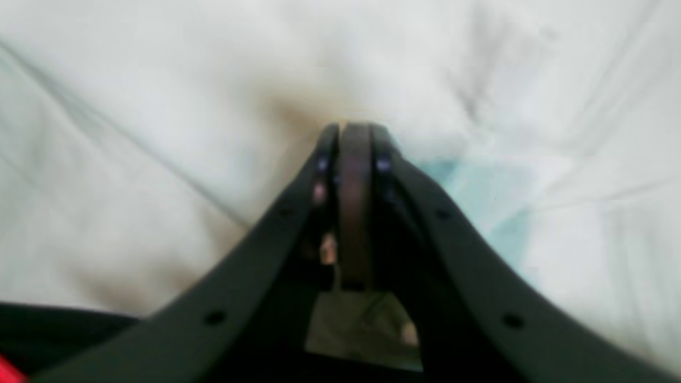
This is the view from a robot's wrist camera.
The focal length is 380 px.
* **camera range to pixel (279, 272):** 70 mm
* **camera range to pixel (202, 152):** 131 mm
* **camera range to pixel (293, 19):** 111 mm
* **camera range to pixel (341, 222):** 95 mm
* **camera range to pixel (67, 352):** 183 mm
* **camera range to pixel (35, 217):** 159 mm
